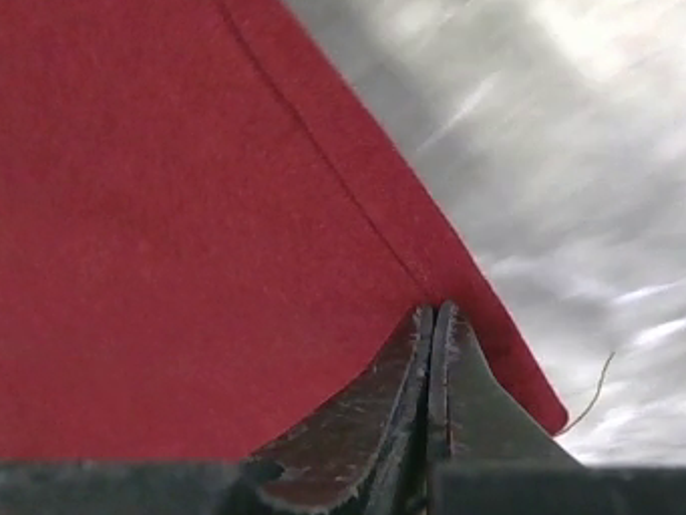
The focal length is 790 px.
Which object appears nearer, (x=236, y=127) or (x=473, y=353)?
(x=473, y=353)

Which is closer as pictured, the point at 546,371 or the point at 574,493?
the point at 574,493

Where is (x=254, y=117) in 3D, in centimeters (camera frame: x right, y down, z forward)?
(-2.3, -3.7, 21.3)

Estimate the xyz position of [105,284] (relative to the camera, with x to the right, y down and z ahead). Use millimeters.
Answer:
(-68, 8, 242)

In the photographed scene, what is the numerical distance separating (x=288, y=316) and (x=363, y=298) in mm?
23

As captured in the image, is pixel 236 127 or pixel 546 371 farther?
pixel 546 371

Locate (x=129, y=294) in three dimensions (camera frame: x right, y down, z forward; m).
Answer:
(-0.061, 0.011, 0.242)

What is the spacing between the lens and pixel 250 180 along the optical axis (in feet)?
0.72

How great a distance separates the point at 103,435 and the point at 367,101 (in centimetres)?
13.5

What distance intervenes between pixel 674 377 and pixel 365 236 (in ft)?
0.37

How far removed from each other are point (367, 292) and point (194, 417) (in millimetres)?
72

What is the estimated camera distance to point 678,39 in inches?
7.97

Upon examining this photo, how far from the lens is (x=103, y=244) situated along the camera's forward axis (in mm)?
236

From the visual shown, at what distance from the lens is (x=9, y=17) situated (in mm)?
213

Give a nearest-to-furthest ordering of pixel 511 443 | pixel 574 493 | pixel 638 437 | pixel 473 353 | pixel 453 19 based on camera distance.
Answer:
pixel 574 493
pixel 511 443
pixel 473 353
pixel 453 19
pixel 638 437

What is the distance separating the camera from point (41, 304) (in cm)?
24.7

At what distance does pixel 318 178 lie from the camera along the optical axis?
0.22 m

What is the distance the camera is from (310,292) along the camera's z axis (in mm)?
230

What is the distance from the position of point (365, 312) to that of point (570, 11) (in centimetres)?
10.1

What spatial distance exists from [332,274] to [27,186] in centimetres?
8.8

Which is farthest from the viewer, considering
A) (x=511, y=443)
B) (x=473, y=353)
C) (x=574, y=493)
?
(x=473, y=353)

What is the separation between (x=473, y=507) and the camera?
0.107ft

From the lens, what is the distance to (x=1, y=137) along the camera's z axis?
0.23 metres
